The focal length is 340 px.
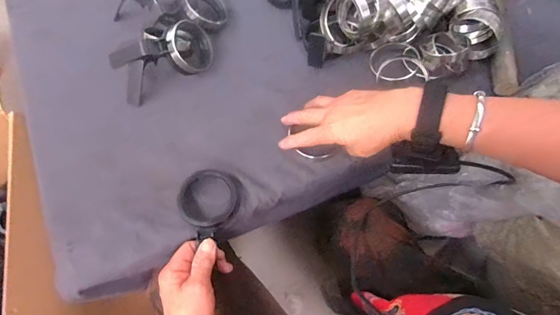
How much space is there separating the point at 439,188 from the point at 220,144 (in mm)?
313

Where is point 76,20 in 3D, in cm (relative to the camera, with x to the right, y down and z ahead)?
(-32.1, -21.6, 54.2)

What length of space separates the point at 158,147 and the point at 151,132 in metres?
0.026

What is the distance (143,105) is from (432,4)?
0.433 m

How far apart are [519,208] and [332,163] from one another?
0.700 ft

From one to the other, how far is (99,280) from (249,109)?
0.271 metres

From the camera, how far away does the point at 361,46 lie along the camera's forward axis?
0.521 meters

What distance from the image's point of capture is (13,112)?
59.9 cm

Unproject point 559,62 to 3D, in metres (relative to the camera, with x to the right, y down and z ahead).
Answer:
(0.324, -0.110, 0.398)

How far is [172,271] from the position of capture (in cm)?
36.4

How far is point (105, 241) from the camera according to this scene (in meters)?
0.391

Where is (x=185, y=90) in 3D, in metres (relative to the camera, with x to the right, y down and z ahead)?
(-0.133, -0.095, 0.481)

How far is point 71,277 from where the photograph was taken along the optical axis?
377 millimetres

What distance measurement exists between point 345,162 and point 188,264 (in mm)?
227

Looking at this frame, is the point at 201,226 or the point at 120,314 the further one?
the point at 120,314

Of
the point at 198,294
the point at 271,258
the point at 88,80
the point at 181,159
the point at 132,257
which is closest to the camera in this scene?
the point at 198,294

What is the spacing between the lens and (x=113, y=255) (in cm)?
38.8

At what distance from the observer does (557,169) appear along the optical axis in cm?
30.3

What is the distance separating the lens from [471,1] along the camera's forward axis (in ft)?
1.679

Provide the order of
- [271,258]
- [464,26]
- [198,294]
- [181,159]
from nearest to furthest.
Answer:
[198,294]
[181,159]
[464,26]
[271,258]

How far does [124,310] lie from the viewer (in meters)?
0.565

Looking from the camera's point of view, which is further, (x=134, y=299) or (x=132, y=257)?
(x=134, y=299)

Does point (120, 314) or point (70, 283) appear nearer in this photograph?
point (70, 283)
